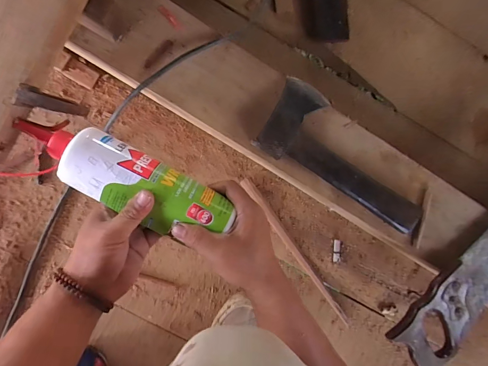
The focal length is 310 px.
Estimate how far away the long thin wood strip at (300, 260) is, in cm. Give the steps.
Endpoints: (243, 179), (348, 322)
Actual size: about 30.5 cm
Size in pixels = sqrt((348 - 243)^2 + (322 - 179)^2) = 177 px
Depth = focal length * actual size / size in pixels = 310 * 30.5 / 177 = 53.4 cm
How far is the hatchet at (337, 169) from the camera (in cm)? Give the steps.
Endpoints: (265, 122), (422, 213)
Actual size: about 26.3 cm
Size in pixels = sqrt((422 - 265)^2 + (213 - 122)^2) = 181 px
Depth = focal length * actual size / size in pixels = 310 * 26.3 / 181 = 45.0 cm
